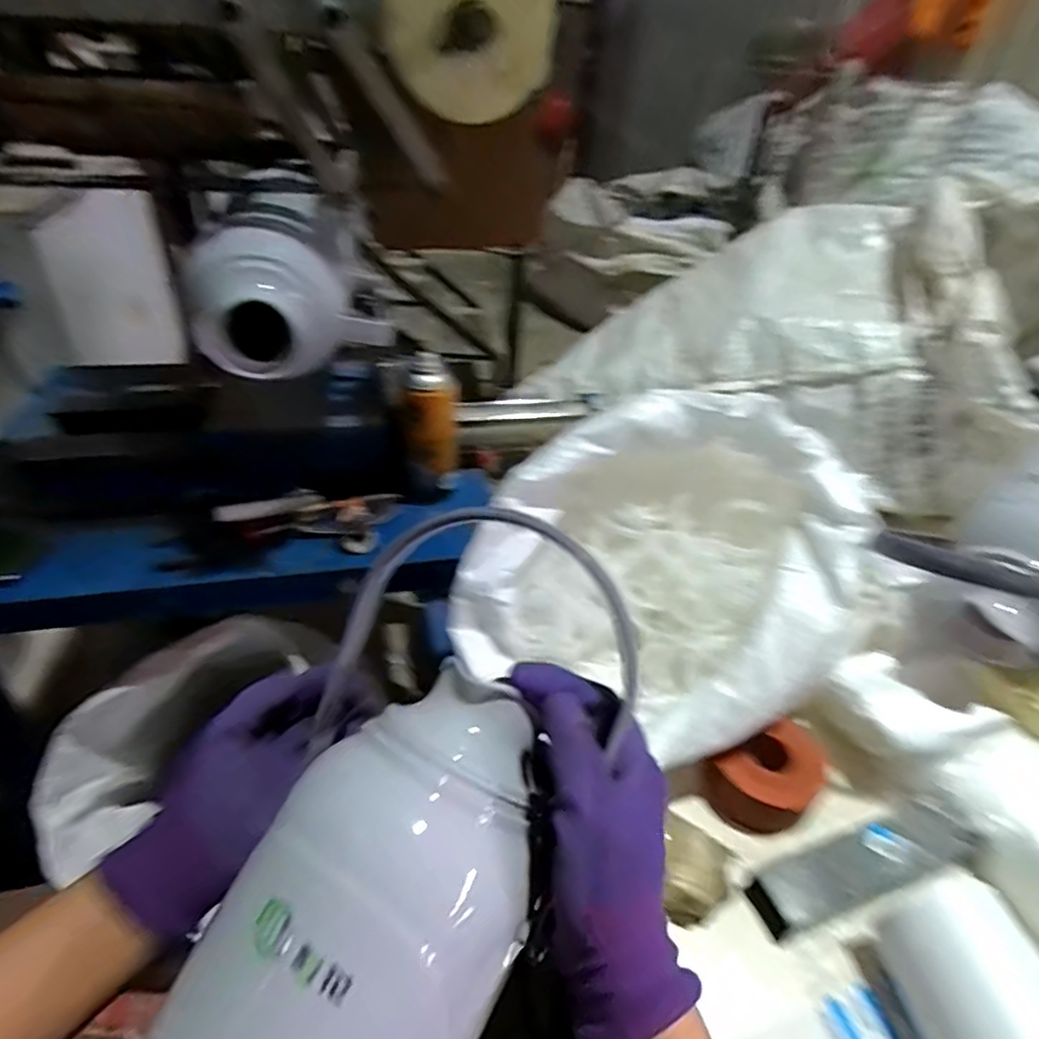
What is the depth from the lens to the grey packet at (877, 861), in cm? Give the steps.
Edge pixels: (755, 911), (968, 819)
Actual size parallel to the image plane ≈ 18.7 cm
Size in pixels = √((968 − 755)² + (911 − 819)²) = 232 px
Focal length ≈ 630 px
Depth = focal length × actual size ÷ size in pixels = 630 × 18.7 ÷ 232 = 50.8 cm
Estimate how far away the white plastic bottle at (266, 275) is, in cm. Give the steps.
Edge pixels: (267, 171), (266, 380)
Actual size parallel to the image plane ≈ 20.4 cm
Size in pixels = √((267 − 266)² + (380 − 171)²) = 209 px
Depth = focal length × actual size ÷ size in pixels = 630 × 20.4 ÷ 209 = 61.5 cm
